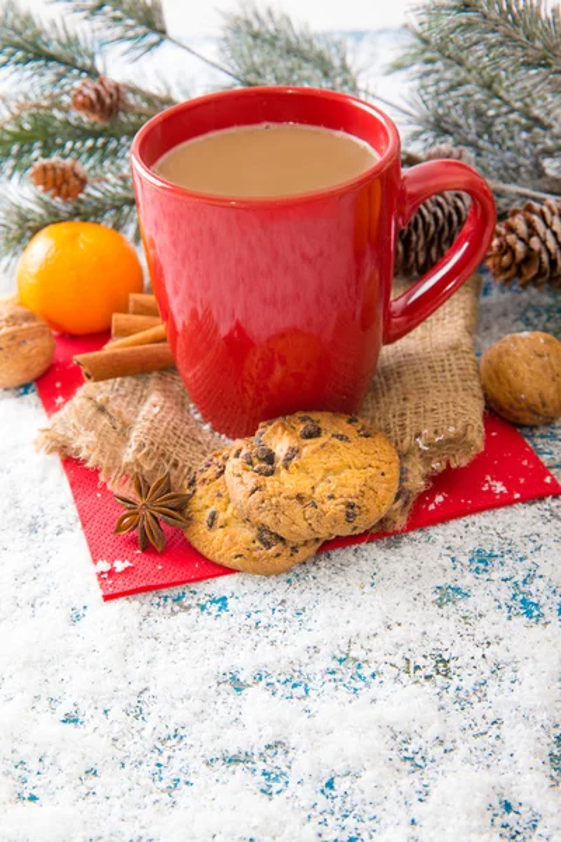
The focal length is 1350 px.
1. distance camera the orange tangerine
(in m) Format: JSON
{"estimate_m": 0.520}
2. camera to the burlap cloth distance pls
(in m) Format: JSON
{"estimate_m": 0.474}
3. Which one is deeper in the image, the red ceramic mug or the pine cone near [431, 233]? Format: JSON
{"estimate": "pine cone"}
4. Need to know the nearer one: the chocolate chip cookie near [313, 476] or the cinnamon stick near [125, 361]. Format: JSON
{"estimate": "chocolate chip cookie"}
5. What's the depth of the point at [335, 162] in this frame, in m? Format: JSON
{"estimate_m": 0.454}
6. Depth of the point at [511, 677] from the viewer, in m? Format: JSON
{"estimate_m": 0.409}
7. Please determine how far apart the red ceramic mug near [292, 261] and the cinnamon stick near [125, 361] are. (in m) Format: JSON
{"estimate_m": 0.099}
